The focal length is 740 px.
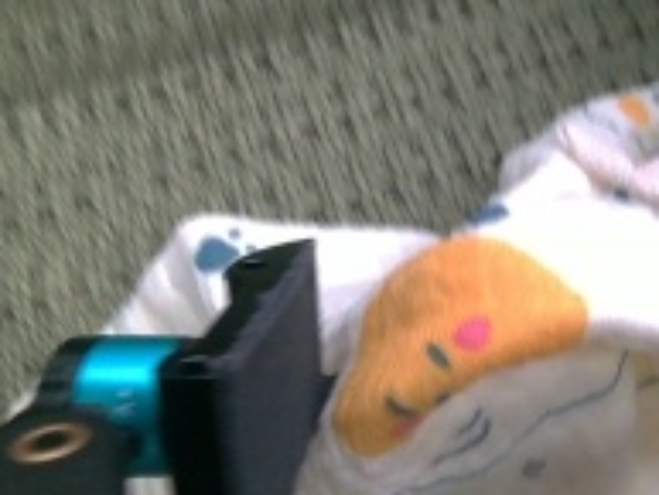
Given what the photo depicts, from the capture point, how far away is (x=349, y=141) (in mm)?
207

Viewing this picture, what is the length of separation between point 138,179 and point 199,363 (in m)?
0.144

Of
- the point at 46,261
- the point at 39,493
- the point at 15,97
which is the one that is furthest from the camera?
the point at 15,97

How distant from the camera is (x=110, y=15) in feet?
0.763

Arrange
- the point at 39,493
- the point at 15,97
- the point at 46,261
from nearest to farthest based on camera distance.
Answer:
the point at 39,493 < the point at 46,261 < the point at 15,97

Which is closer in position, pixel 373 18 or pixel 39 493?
pixel 39 493

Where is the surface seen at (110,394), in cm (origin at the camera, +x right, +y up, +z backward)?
(-2.2, -1.5, -8.1)

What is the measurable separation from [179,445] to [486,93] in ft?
0.517

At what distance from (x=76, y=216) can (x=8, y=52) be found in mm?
59

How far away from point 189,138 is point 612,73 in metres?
0.122

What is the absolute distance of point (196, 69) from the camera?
221 mm

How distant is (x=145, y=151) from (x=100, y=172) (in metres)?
0.013

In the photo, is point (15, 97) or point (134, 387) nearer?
point (134, 387)

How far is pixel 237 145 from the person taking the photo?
0.211 m

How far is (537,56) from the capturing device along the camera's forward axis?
0.209 metres

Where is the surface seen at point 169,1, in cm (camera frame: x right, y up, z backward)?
(-4.7, 7.4, -23.2)

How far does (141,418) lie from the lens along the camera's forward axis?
0.080 meters

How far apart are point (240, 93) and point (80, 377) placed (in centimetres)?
14.6

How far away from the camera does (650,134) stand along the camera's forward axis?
18.6 cm

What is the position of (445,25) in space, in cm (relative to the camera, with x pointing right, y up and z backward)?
(3.5, 6.6, -21.7)

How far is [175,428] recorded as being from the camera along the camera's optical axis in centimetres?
7.5

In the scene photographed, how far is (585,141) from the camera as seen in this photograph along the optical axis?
0.600 ft
